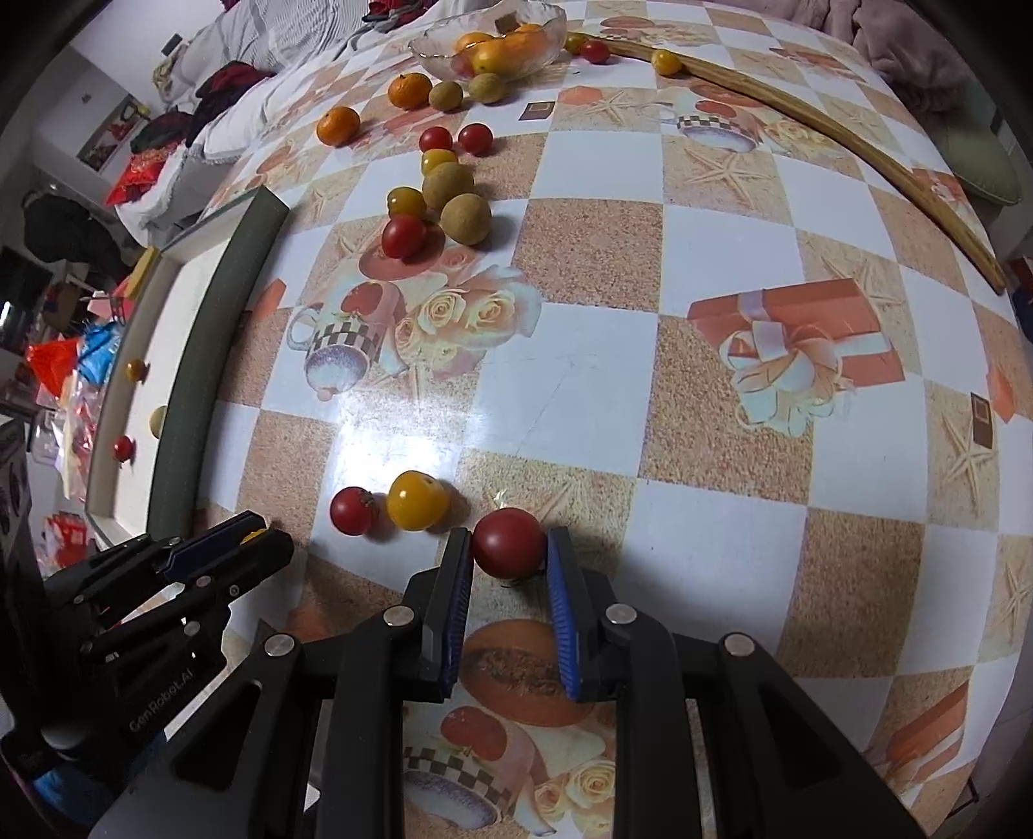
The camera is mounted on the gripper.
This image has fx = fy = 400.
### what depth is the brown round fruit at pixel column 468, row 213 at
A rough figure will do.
16 cm

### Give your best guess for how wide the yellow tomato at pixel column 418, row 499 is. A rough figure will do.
2 cm

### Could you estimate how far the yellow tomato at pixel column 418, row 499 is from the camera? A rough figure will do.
13 cm

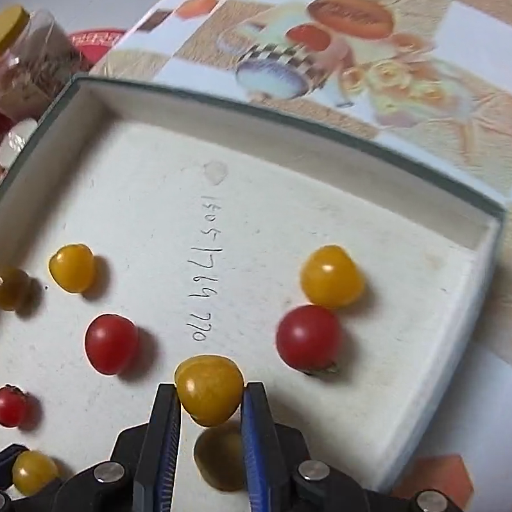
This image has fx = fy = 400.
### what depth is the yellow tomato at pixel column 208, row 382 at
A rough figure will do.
11 cm

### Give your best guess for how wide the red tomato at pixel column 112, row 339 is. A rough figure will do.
2 cm

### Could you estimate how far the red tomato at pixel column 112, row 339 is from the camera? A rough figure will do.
15 cm

